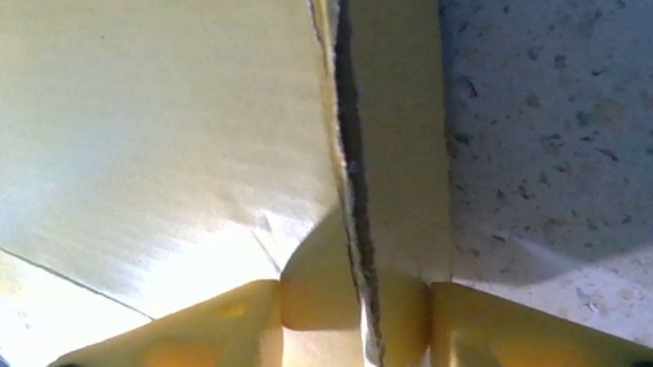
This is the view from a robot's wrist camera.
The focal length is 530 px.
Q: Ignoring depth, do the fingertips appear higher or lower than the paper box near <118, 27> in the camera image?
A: lower
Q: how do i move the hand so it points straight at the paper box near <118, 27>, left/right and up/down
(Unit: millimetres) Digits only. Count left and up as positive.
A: [44, 43]
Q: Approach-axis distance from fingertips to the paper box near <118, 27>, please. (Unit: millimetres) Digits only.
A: 26
